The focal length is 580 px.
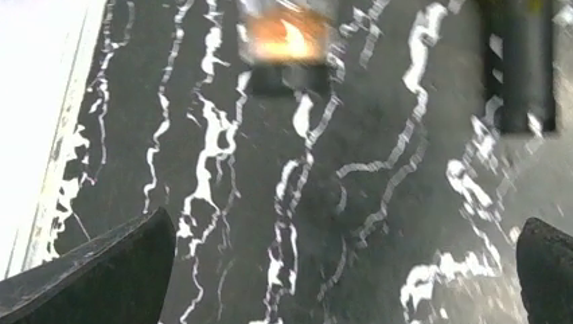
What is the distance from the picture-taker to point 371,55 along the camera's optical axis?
345mm

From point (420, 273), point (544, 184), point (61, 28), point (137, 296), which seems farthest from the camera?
point (61, 28)

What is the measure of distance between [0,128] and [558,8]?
35.6 cm

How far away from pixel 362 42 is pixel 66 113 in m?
0.20

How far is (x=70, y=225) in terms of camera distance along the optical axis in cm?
41.5

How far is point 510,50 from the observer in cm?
26.8

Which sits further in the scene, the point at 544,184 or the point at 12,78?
the point at 12,78

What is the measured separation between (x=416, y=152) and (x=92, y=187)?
0.717ft

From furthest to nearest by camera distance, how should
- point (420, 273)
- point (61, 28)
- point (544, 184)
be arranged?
point (61, 28)
point (420, 273)
point (544, 184)

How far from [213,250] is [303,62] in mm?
231

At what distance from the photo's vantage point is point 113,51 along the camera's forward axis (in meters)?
0.39

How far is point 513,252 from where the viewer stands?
13.09 inches

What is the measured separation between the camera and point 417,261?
0.35 metres

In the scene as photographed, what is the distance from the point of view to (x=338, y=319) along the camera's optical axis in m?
0.37

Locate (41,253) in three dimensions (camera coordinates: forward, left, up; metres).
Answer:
(0.423, 0.168, -0.063)

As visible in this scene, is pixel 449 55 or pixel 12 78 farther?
pixel 12 78

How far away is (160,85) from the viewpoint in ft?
1.27

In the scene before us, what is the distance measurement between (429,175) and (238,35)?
0.481ft

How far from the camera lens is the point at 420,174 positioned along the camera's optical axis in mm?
344

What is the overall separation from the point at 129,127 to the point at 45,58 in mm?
74

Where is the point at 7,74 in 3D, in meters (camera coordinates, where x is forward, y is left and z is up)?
(0.391, 0.177, 0.056)

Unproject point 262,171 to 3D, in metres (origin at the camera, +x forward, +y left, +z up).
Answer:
(0.372, 0.014, -0.006)

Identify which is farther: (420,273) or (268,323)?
(268,323)
